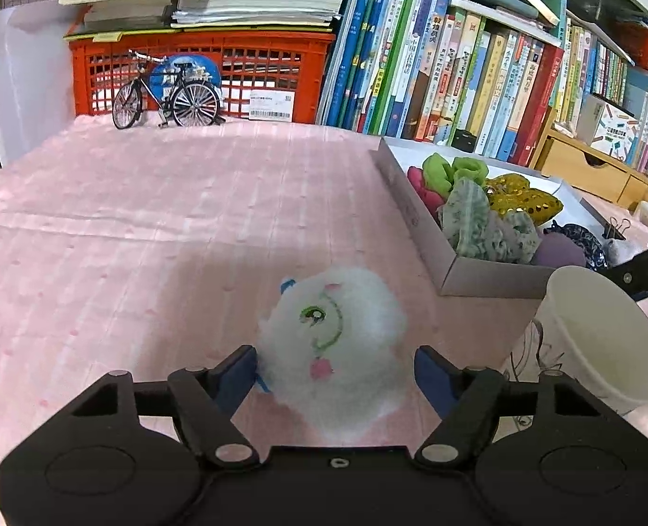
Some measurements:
pixel of the red crate = (200, 59)
pixel of the fluffy white plush toy = (332, 342)
d(pixel (501, 286), pixel (328, 43)) = 13.6 inches
range to pixel (297, 354) = 5.7 inches
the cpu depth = Cpu not visible
